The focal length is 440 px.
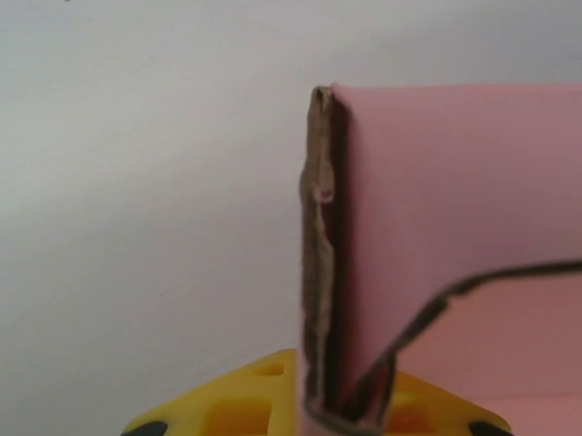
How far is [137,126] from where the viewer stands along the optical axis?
18.4 cm

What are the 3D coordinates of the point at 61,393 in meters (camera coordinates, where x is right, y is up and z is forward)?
(-0.063, -0.048, 0.122)

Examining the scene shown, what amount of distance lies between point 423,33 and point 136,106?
0.16 metres

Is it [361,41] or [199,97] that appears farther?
[361,41]

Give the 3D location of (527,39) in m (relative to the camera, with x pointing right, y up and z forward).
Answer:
(0.136, 0.103, 0.248)

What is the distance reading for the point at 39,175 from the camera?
0.17 m

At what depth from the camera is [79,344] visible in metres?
0.13

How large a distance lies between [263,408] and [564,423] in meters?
0.11

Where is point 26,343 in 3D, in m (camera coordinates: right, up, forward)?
(-0.077, -0.036, 0.129)

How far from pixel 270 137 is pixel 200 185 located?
3.8cm

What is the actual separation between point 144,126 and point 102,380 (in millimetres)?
103

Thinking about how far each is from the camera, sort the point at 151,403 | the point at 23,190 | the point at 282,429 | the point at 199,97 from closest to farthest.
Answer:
the point at 282,429 → the point at 151,403 → the point at 23,190 → the point at 199,97

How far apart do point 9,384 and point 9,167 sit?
0.08 metres

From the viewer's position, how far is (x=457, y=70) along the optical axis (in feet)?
0.74

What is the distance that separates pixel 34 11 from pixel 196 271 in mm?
178

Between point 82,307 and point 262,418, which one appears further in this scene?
point 82,307

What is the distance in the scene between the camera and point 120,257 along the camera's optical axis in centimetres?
14.8

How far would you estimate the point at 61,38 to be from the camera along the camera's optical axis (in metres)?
0.21

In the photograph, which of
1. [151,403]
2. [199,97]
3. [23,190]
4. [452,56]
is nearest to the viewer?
[151,403]

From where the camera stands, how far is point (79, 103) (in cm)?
18.9

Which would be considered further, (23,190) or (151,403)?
(23,190)

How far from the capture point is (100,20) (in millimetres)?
226

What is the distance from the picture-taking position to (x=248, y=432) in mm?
73
